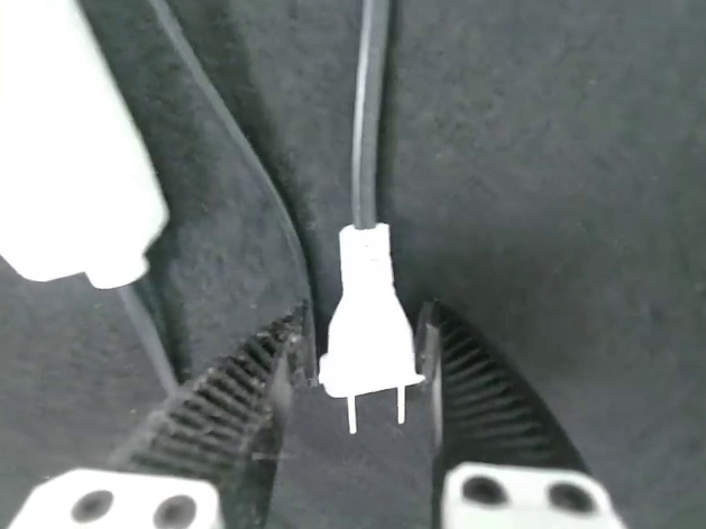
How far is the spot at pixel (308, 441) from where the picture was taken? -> Approx. 14.5 cm.
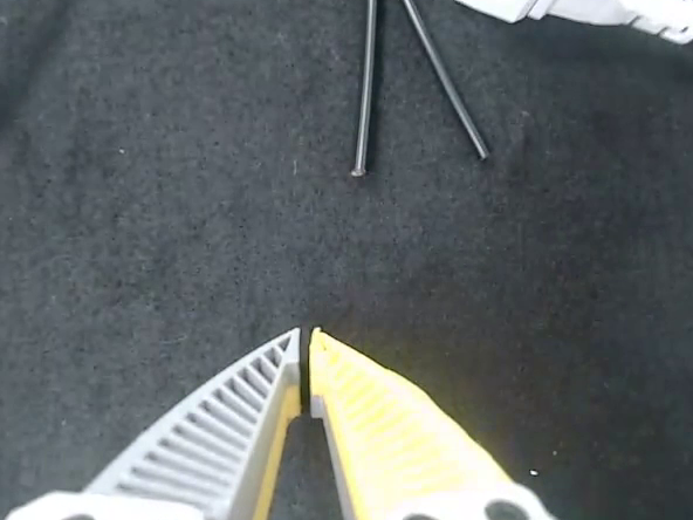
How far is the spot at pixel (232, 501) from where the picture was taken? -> Approx. 7.8 cm.
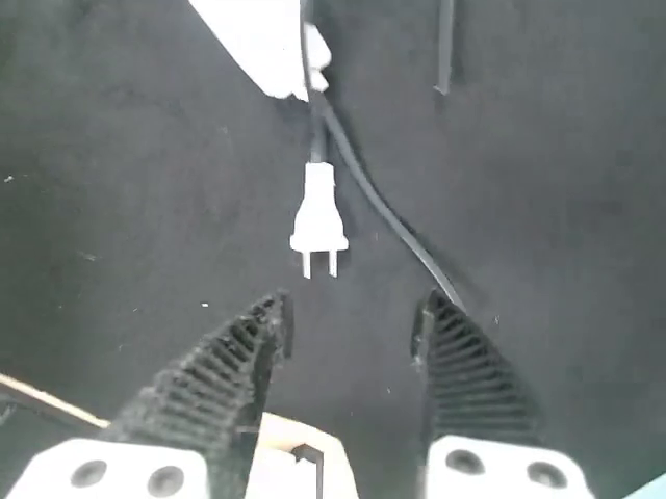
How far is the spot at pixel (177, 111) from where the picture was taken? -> Approx. 20.4 cm.
